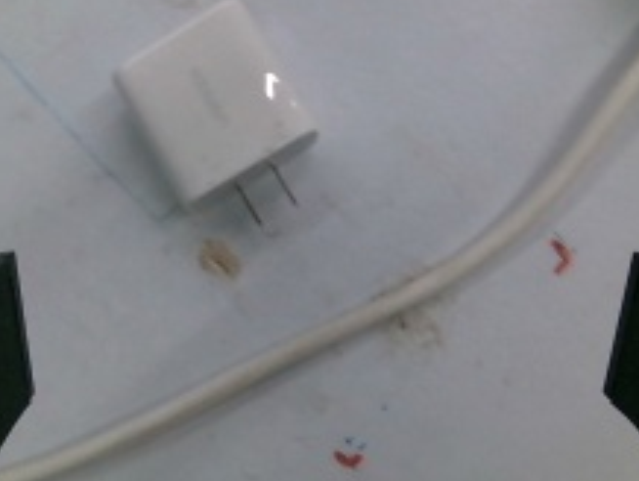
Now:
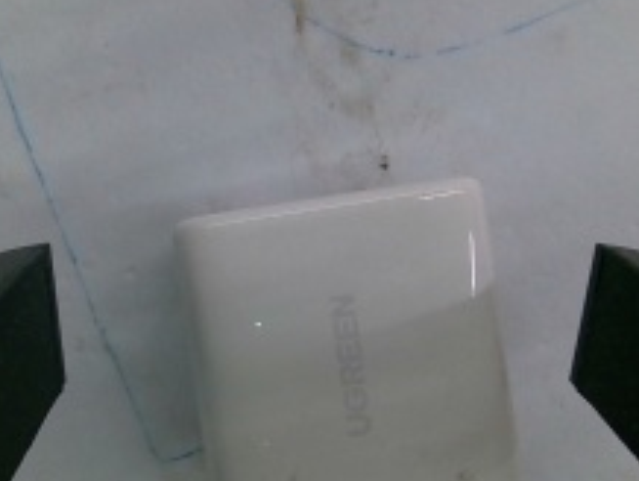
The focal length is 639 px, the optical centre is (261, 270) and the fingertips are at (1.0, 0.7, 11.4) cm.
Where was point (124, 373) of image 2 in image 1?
[121, 182]
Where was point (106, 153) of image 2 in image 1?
[73, 77]
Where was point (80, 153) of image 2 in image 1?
[61, 83]
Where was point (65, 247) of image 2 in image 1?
[69, 132]
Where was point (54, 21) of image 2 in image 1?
[24, 25]
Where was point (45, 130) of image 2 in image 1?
[40, 78]
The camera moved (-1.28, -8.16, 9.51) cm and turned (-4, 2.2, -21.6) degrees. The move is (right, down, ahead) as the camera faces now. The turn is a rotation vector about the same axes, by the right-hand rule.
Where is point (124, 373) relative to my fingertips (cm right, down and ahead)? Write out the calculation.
In image 1: (121, 182)
Lens distortion: small
Without the rotation = (121, 182) rotated by (4, -2.2, 21.6) degrees = (145, 85)
Shift in y = 85 − 373 = -288 px
Pixels from centre = 85 − 270 = -185 px
Depth = (focal length × move down − pixels from centre × move ahead) / shift = (639 × (-8.16) − (-185) × 9.51) / (-288) = (-5214.24 − (-1759.35)) / (-288) = -3454.89 / (-288) = 12.0 cm
Right of the camera = (x − centre x) × depth / focal length = (124 − 261) × 12.0 / 639 = -2.6 cm
Down from the camera = (y − centre y) × depth / focal length = (373 − 270) × 12.0 / 639 = 1.9 cm
From the fingertips = (right, down, depth) − fingertips = (-2.6, 1.9, 12.0) − (1.0, 0.7, 11.4) = (-3.6, 1.2, 0.6) cm
Between the fingers? maybe
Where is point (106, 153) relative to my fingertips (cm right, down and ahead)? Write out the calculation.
In image 1: (73, 77)
Lens distortion: small
Without the rotation = (73, 77) rotated by (4, -2.2, 21.6) degrees = (137, -37)
Shift in y = -37 − 153 = -190 px
Pixels from centre = -37 − 270 = -307 px
Depth = (focal length × move down − pixels from centre × move ahead) / shift = (639 × (-8.16) − (-307) × 9.51) / (-190) = (-5214.24 − (-2919.57)) / (-190) = -2294.67 / (-190) = 12.1 cm
Right of the camera = (x − centre x) × depth / focal length = (106 − 261) × 12.1 / 639 = -2.9 cm
Down from the camera = (y − centre y) × depth / focal length = (153 − 270) × 12.1 / 639 = -2.2 cm
From the fingertips = (right, down, depth) − fingertips = (-2.9, -2.2, 12.1) − (1.0, 0.7, 11.4) = (-3.9, -2.9, 0.7) cm
Between the fingers? no
